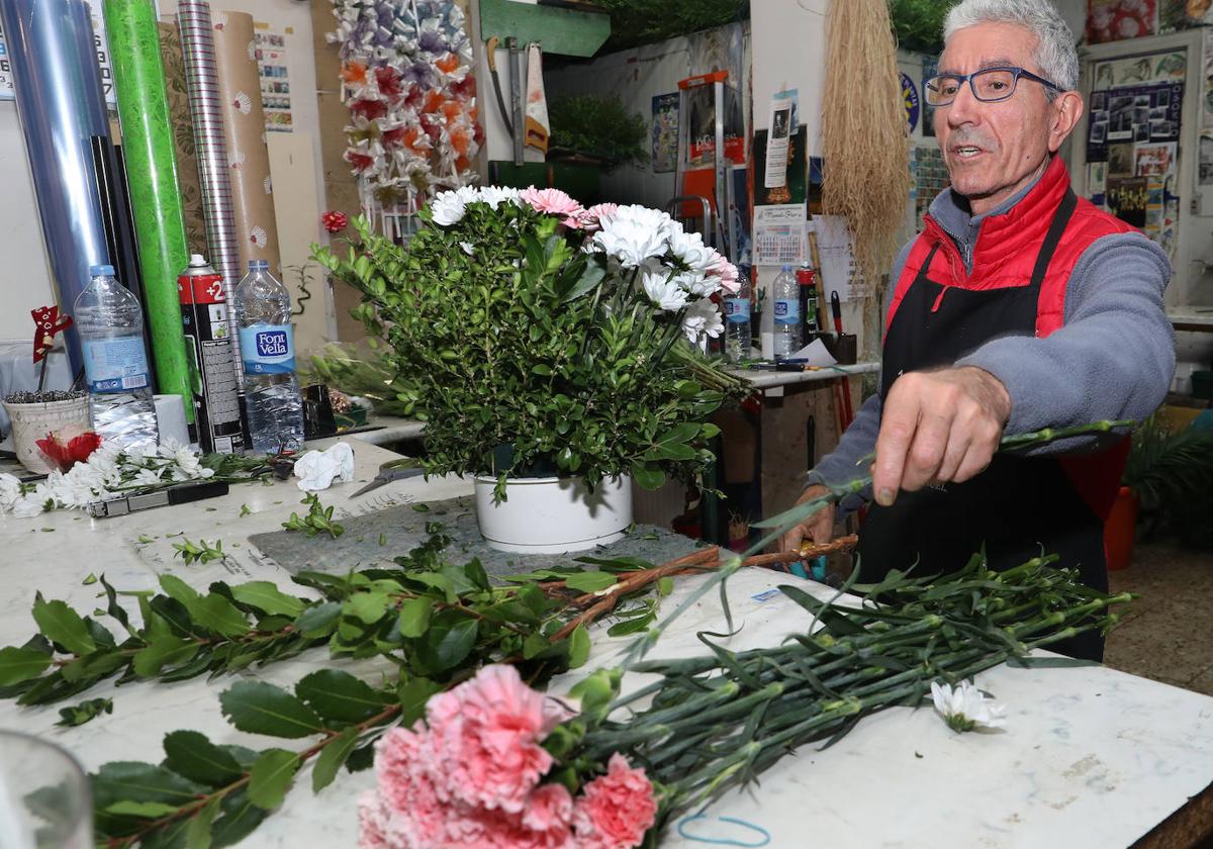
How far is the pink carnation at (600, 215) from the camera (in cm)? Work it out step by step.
Edge pixels: (584, 225), (616, 204)
Physical size parallel to the image plane: about 5.0 cm
Size in the image = sqrt((616 - 584)^2 + (225 - 204)^2) = 38 px
Focal length: about 900 px
Distance = focal length * physical size / size in the image = 900 * 5.0 / 38 = 118.4 cm
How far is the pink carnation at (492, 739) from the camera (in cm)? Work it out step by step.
Edge pixels: (493, 664), (493, 809)
Physical size parallel to the image plane: about 7.5 cm
Size in the image = 809 - 664 = 145 px
Distance = focal length * physical size / size in the image = 900 * 7.5 / 145 = 46.6 cm
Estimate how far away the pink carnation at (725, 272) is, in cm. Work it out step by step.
Edge pixels: (711, 250), (738, 292)
Physical size parallel to the image plane: about 6.8 cm
Size in the image = sqrt((738 - 711)^2 + (292 - 250)^2) = 50 px
Distance = focal length * physical size / size in the image = 900 * 6.8 / 50 = 122.4 cm
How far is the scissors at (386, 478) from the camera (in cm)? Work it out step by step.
Edge pixels: (351, 495), (424, 469)
Physical size parallel to the image plane: about 14.5 cm
Size in the image = sqrt((424 - 351)^2 + (495 - 469)^2) = 77 px
Distance = focal length * physical size / size in the image = 900 * 14.5 / 77 = 169.5 cm
